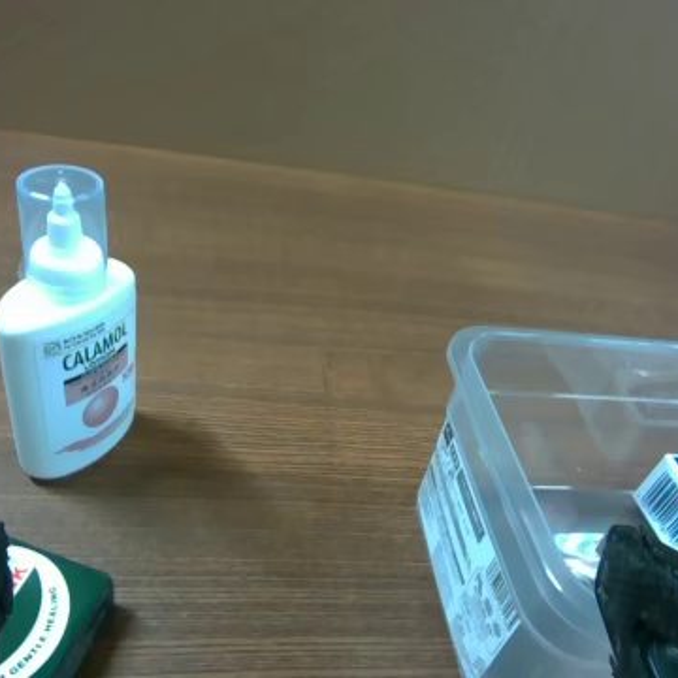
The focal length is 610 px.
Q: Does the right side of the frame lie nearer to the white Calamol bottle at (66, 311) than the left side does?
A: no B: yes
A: A
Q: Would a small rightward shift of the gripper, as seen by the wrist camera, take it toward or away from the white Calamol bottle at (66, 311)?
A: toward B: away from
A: B
